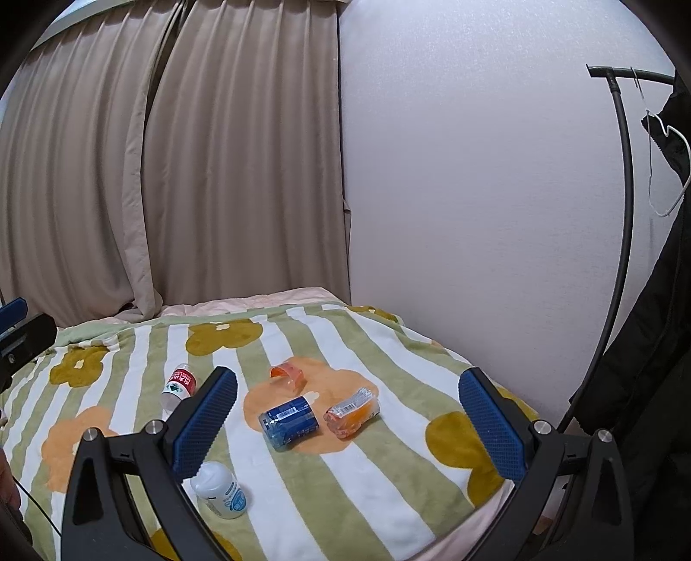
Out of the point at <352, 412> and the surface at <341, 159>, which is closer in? point at <352, 412>
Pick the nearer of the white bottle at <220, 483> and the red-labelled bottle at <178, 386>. white bottle
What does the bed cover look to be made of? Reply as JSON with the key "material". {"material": "fabric"}
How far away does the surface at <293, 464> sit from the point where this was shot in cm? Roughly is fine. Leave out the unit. 35
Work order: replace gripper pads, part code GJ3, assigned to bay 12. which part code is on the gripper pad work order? GJ3
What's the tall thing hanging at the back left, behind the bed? Beige curtains
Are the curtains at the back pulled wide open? No, they're drawn closed.
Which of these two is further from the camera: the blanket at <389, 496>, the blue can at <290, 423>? blue can
